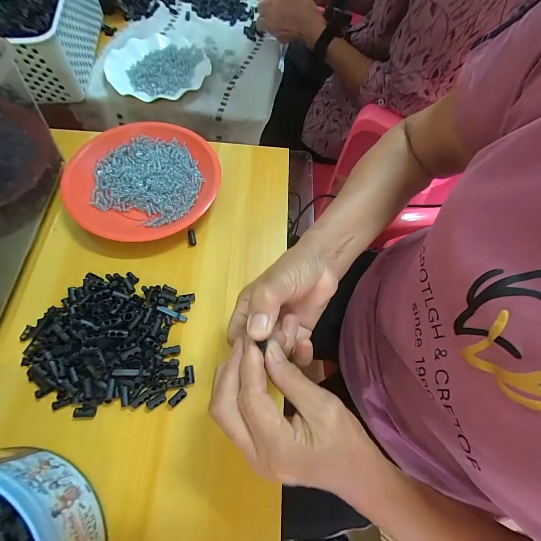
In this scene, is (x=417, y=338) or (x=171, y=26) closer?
(x=417, y=338)

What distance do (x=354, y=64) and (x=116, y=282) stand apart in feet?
1.912

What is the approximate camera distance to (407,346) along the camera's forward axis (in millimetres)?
267

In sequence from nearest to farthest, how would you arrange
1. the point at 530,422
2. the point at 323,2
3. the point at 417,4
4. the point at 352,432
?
1. the point at 530,422
2. the point at 352,432
3. the point at 417,4
4. the point at 323,2

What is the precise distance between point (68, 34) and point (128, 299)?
0.483 meters

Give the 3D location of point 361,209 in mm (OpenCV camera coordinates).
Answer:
(99, -67, 313)

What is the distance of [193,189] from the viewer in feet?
1.287

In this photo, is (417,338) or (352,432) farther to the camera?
(417,338)

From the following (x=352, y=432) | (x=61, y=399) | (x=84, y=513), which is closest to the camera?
(x=352, y=432)

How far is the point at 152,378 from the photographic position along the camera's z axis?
0.292m

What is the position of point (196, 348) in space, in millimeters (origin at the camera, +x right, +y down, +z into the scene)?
(-81, 86, 314)

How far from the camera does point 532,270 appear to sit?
0.170 meters

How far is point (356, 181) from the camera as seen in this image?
0.332 meters

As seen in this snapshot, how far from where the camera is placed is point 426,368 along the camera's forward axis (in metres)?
0.234

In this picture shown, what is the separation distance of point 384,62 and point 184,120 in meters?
0.380

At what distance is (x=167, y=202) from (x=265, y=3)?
461 millimetres

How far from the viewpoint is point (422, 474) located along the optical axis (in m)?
0.332

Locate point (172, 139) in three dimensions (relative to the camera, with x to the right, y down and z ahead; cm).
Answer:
(-14.3, -19.1, 41.8)

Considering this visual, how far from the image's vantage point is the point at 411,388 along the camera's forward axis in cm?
26.2

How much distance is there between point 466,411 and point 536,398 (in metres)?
0.047

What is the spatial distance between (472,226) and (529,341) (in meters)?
0.079

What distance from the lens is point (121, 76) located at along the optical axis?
52.7 cm

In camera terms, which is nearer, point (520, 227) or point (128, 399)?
point (520, 227)
